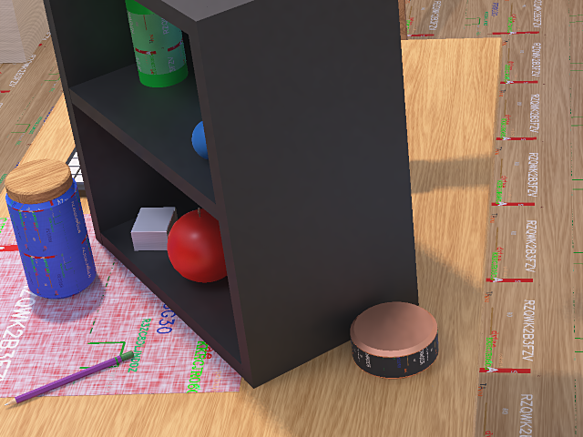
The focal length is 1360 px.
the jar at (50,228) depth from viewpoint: 4.7 feet.
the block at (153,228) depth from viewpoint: 4.9 feet.
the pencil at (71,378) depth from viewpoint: 4.4 feet.
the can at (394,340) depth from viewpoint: 4.3 feet.
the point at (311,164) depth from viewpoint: 4.1 feet.
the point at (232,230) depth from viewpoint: 4.0 feet.
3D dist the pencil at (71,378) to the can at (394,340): 1.1 feet.
